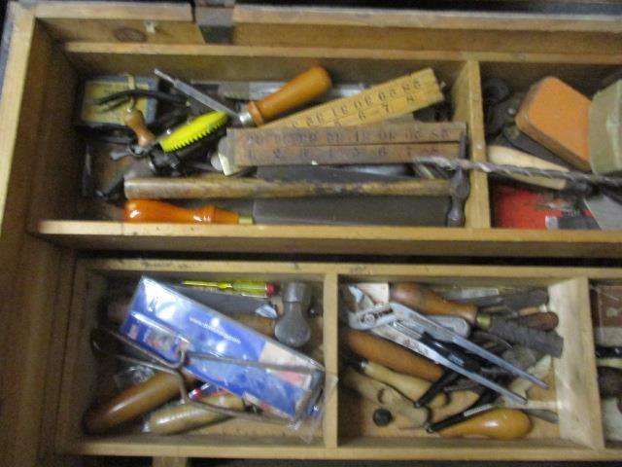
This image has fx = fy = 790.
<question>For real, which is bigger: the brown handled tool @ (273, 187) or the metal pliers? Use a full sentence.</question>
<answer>Of the two objects, the brown handled tool @ (273, 187) and the metal pliers, the larger is the brown handled tool.</answer>
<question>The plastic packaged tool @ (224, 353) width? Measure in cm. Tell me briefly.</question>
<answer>The plastic packaged tool @ (224, 353) is approximately 6.5 centimetres in width.</answer>
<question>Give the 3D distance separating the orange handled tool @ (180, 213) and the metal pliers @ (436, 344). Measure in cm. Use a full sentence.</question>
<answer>The Euclidean distance from the orange handled tool @ (180, 213) to the metal pliers @ (436, 344) measures 29.1 centimetres.</answer>
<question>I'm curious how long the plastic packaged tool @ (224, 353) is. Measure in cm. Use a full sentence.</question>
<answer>The span of the plastic packaged tool @ (224, 353) along its longest direction is 21.2 centimetres.</answer>
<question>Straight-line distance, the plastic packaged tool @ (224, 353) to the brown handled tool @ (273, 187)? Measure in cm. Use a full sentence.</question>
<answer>Between the plastic packaged tool @ (224, 353) and the brown handled tool @ (273, 187), the distance is 17.4 centimetres.</answer>
